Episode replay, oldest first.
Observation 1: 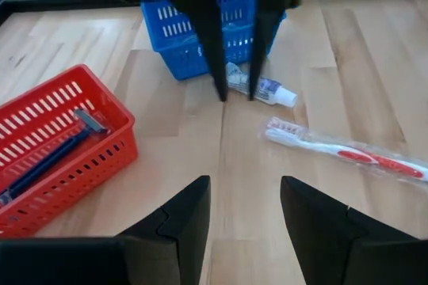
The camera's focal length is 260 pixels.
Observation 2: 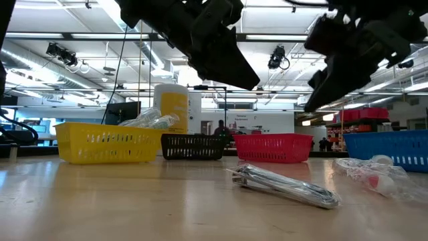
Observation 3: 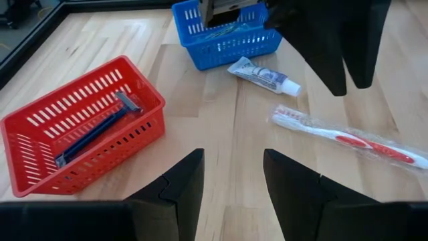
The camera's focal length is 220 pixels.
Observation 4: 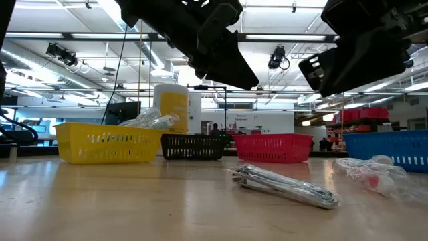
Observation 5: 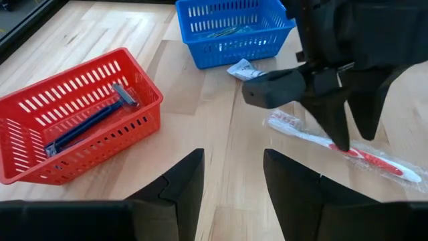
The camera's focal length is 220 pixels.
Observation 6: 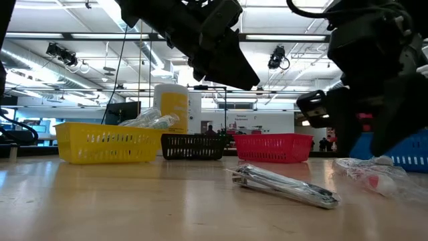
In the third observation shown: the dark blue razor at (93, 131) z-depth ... 26.9 centimetres
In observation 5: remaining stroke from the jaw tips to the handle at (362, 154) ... 11.0 centimetres
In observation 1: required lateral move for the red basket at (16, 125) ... Left
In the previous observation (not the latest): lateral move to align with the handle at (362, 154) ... 14.8 centimetres to the right
